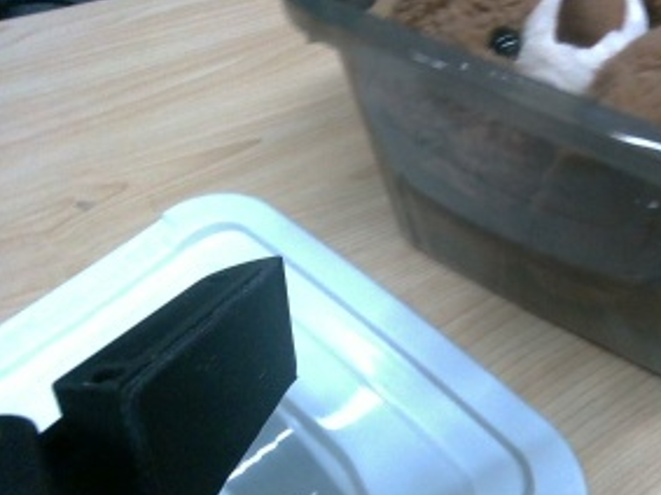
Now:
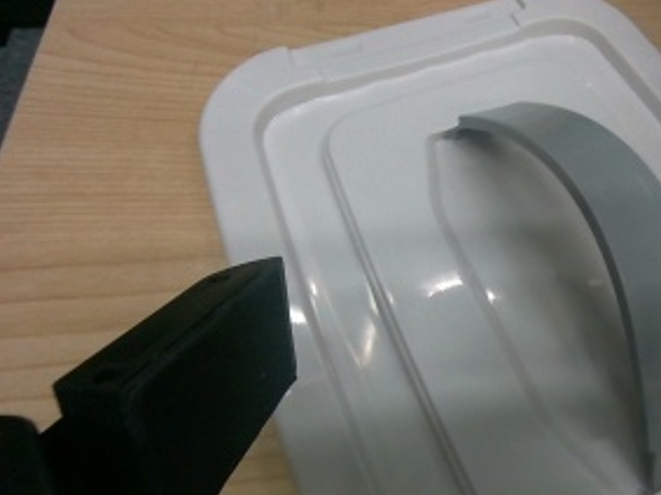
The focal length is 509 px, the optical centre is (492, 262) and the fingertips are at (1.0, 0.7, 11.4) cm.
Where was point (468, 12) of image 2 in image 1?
[127, 248]
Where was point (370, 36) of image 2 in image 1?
[42, 302]
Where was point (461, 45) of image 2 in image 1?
[125, 280]
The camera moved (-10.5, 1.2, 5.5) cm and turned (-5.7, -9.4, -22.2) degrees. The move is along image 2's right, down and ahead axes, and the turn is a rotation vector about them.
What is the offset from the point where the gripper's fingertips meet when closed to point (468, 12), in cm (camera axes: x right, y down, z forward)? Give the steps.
In image 1: (127, 248)
Lens distortion: small
With the camera's turn undone = (127, 248) rotated by (5.7, 9.4, 22.2) degrees = (272, 90)
Disparity in x = 272 − 468 = -196 px
Pixels from centre = 272 − 492 = -220 px
Depth = (focal length × move right − pixels from centre × move ahead) ÷ disparity = (509 × (-10.5) − (-220) × 5.5) ÷ (-196) = (-5344.5 − (-1210)) ÷ (-196) = -4134.5 ÷ (-196) = 21.1 cm
Right of the camera = (x − centre x) × depth ÷ focal length = (468 − 492) × 21.1 ÷ 509 = -1.0 cm
Down from the camera = (y − centre y) × depth ÷ focal length = (12 − 262) × 21.1 ÷ 509 = -10.4 cm
From the fingertips = (right, down, depth) − fingertips = (-1.0, -10.4, 21.1) − (1.0, 0.7, 11.4) = (-2.0, -11.1, 9.7) cm
Between the fingers? no
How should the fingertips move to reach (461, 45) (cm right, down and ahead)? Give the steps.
In image 1: (125, 280)
Lens distortion: small
With the camera's turn undone = (125, 280) rotated by (5.7, 9.4, 22.2) degrees = (261, 117)
Disparity in x = 261 − 461 = -200 px
Pixels from centre = 261 − 492 = -231 px
Depth = (focal length × move right − pixels from centre × move ahead) ÷ disparity = (509 × (-10.5) − (-231) × 5.5) ÷ (-200) = (-5344.5 − (-1270.5)) ÷ (-200) = -4074 ÷ (-200) = 20.4 cm
Right of the camera = (x − centre x) × depth ÷ focal length = (461 − 492) × 20.4 ÷ 509 = -1.2 cm
Down from the camera = (y − centre y) × depth ÷ focal length = (45 − 262) × 20.4 ÷ 509 = -8.7 cm
From the fingertips = (right, down, depth) − fingertips = (-1.2, -8.7, 20.4) − (1.0, 0.7, 11.4) = (-2.2, -9.4, 9.0) cm
Between the fingers? no
